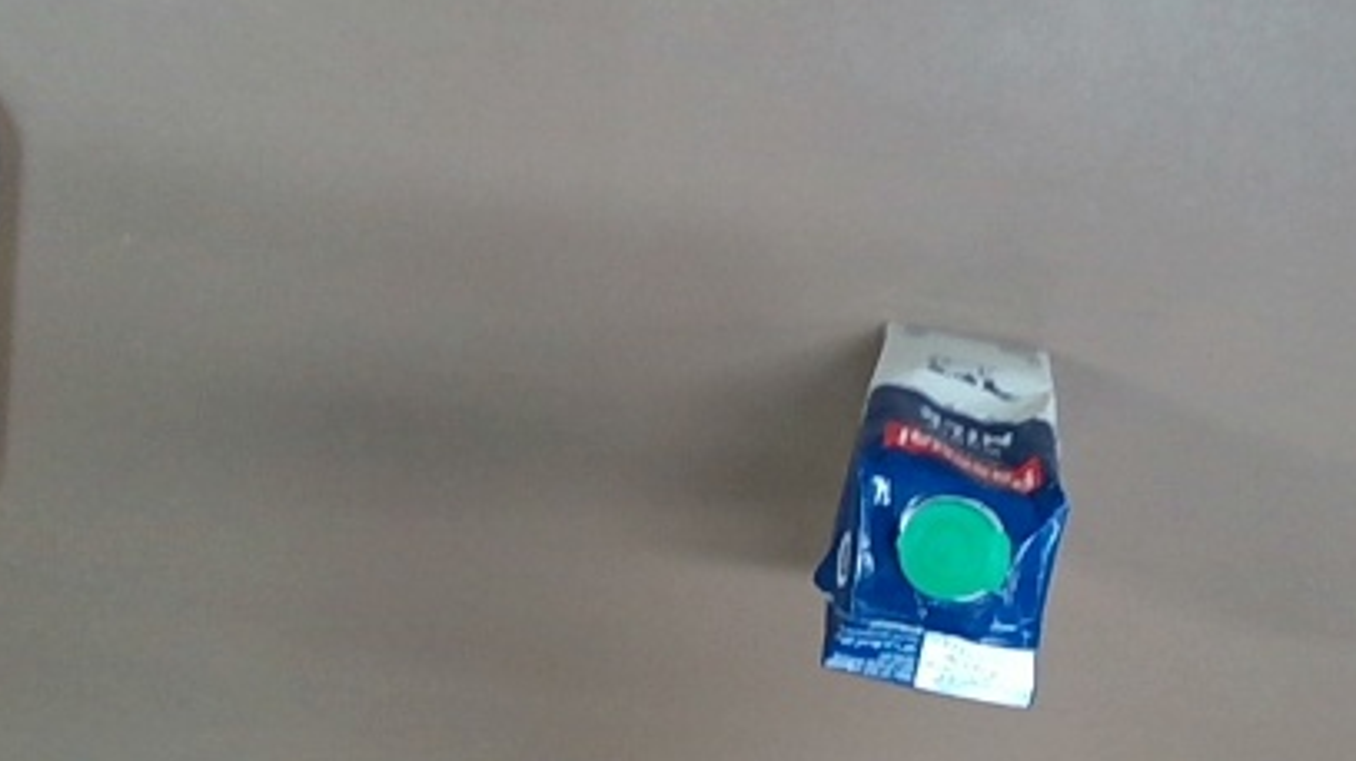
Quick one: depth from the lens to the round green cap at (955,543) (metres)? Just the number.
0.400

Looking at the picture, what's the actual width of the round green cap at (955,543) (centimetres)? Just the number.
3.4

